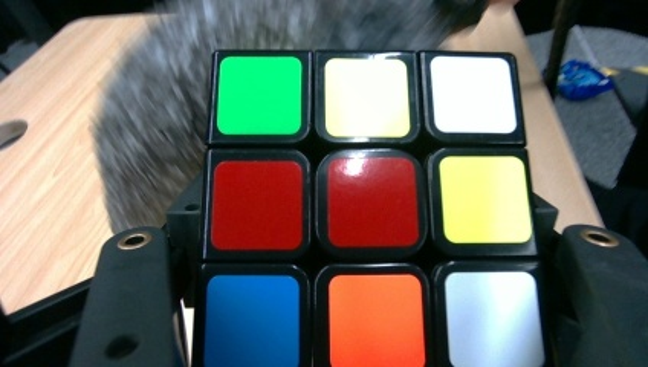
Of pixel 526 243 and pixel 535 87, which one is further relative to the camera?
pixel 535 87

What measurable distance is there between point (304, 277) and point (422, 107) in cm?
4.5

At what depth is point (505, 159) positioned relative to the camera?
0.072m

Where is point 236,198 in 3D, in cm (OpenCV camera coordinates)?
(-1.9, 0.3, 7.1)

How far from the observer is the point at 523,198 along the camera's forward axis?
0.070 m

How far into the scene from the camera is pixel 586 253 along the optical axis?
0.063 metres

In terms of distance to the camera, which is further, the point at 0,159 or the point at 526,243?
the point at 0,159

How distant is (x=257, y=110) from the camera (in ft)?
0.241

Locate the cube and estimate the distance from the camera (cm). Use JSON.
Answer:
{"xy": [370, 199], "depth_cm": 7.0}

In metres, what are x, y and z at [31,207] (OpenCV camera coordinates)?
(-0.240, 0.019, 0.270)

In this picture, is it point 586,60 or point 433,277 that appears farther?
point 586,60

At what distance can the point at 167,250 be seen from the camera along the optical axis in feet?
0.233

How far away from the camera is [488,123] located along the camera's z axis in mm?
73

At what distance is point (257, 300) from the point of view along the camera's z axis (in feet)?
0.224

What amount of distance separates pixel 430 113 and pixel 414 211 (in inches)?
0.86

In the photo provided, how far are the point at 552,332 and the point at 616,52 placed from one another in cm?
181.1

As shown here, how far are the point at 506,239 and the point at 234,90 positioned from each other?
0.066m

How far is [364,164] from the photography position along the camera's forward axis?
71 mm
